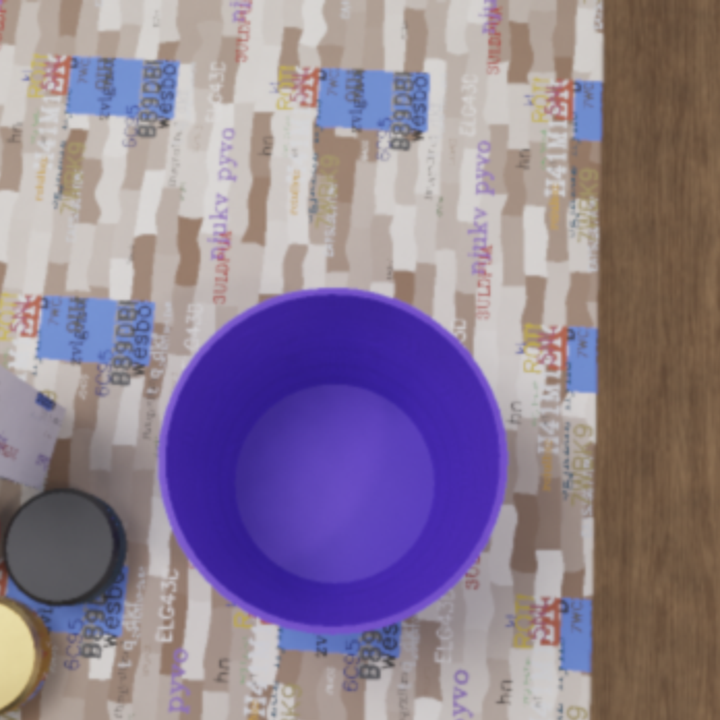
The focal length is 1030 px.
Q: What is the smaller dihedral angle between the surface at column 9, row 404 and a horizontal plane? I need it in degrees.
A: 90 degrees
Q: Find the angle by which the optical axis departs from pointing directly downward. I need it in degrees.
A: 13 degrees
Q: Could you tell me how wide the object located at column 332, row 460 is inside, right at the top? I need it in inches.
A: 8.0 in
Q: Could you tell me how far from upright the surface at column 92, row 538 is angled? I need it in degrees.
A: 90 degrees
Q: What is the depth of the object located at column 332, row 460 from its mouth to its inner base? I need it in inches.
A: 5.9 in
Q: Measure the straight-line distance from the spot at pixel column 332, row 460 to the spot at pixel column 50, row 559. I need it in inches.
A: 8.6 in
